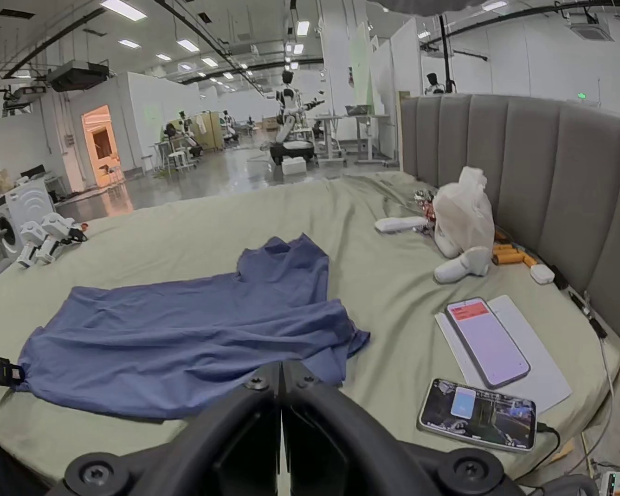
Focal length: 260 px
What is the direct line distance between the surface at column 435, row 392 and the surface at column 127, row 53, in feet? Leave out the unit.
29.2

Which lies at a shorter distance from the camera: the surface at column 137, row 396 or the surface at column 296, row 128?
surface at column 137, row 396

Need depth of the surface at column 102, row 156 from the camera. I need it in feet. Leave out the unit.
18.6

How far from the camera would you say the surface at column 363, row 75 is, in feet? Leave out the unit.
11.3

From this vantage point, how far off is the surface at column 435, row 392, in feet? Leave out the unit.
0.9

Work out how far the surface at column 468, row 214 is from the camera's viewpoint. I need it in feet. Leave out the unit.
1.5

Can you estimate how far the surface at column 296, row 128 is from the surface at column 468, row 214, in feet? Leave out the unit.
14.9

